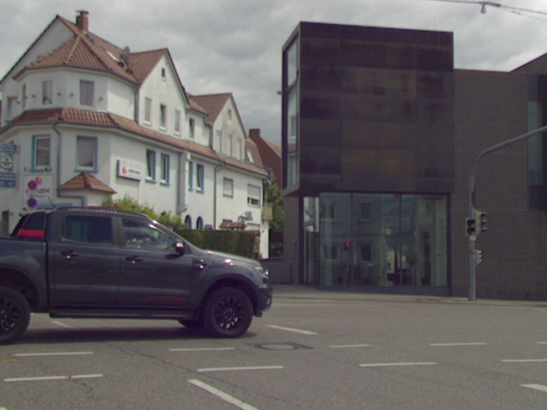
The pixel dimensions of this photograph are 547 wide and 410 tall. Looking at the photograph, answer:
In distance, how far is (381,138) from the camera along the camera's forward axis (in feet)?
90.1

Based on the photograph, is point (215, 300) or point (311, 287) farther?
point (311, 287)

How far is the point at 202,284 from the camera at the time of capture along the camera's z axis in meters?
10.8

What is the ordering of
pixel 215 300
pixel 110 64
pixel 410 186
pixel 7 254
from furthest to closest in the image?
pixel 110 64, pixel 410 186, pixel 215 300, pixel 7 254

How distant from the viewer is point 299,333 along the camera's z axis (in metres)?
11.9

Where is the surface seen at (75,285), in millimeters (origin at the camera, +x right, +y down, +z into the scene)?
(-2696, 1056, 9916)

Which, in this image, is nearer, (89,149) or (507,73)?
(507,73)

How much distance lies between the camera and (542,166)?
29.2 meters

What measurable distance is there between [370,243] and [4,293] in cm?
5088

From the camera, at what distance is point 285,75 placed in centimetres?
3038

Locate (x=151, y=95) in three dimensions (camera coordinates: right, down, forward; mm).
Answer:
(-6972, -6025, 41531)

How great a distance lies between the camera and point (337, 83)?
89.2ft

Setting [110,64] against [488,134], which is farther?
[110,64]

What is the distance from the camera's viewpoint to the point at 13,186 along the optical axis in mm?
36580

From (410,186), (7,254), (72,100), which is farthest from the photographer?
(72,100)

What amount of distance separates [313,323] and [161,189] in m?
29.3

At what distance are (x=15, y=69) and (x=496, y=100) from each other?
2625cm

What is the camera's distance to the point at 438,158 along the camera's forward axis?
27782 mm

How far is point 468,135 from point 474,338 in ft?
58.0

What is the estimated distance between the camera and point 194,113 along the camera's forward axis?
46779 millimetres

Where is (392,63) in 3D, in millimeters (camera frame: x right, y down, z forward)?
(4475, -5230, 27718)

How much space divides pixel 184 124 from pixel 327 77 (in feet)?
64.7

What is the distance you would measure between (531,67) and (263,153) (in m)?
42.4
